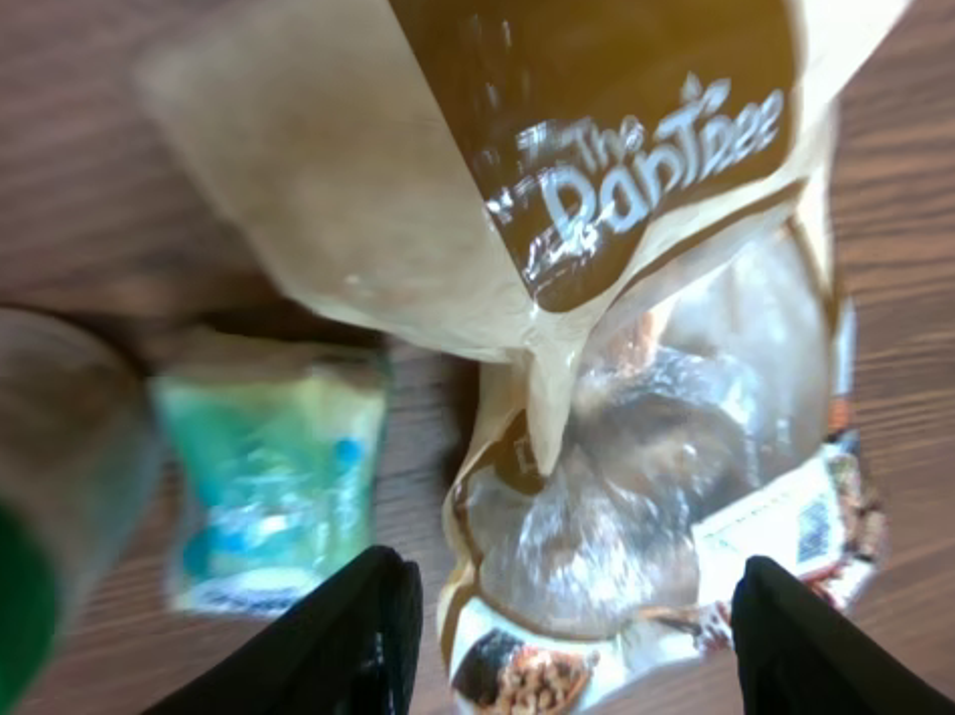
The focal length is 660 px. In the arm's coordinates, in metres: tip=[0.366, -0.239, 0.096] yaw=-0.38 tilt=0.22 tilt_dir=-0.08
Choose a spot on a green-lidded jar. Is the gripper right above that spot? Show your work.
Green-lidded jar: pixel (39, 421)
Where the gripper would land: (519, 426)
Offset right in the picture ≈ -0.095 m
Offset up in the picture ≈ 0.005 m
Picture right, in the arm's axes = (cos(yaw), sin(yaw)) = (cos(-0.38), sin(-0.38)) = (0.929, -0.371)
Picture up, in the arm's axes = (-sin(yaw), cos(yaw)) = (0.371, 0.929)
Move = offset right * picture right + offset up * picture up = -0.095 * (0.929, -0.371) + 0.005 * (0.371, 0.929) = (-0.086, 0.040) m
Target = tip + move = (0.366, -0.239) + (-0.086, 0.040) = (0.280, -0.199) m
Length of the move = sqrt((-0.086)^2 + 0.040^2) = 0.095 m
Lined up (within 0.02 m)? 0.095 >= 0.02, so no
